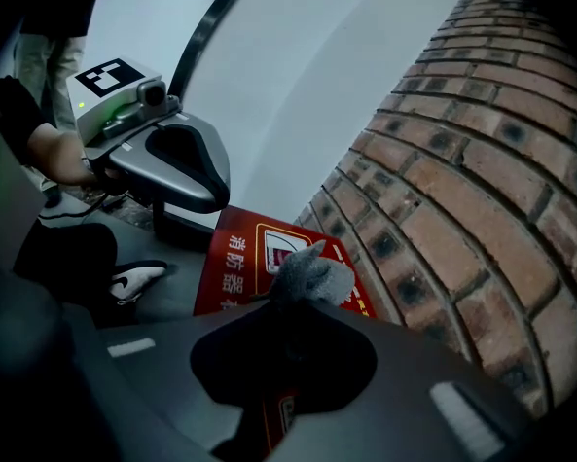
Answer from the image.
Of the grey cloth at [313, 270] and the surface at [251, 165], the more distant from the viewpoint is the surface at [251, 165].
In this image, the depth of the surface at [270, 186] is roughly 45.9 cm.
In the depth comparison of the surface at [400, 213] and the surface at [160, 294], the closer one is the surface at [400, 213].
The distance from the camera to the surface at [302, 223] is 42.7 cm.
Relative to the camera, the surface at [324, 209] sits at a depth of 35.0 cm.
